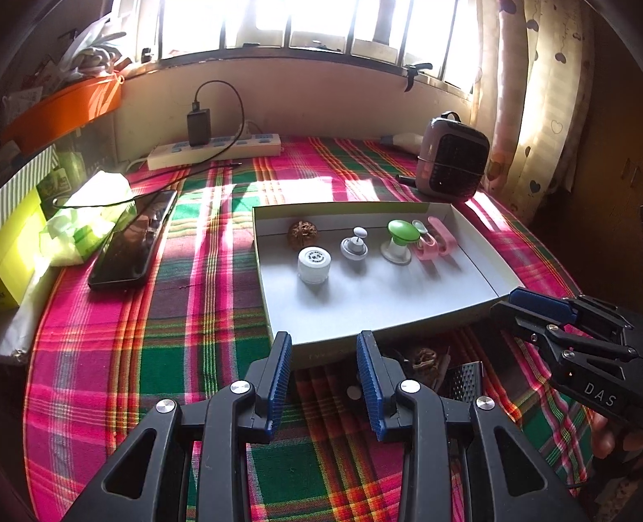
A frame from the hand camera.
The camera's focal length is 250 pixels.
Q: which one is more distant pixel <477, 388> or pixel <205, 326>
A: Pixel <205, 326>.
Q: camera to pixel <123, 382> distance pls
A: 4.9 in.
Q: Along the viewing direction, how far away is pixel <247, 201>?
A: 11.8 in.
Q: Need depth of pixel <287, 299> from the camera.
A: 7.7 in.
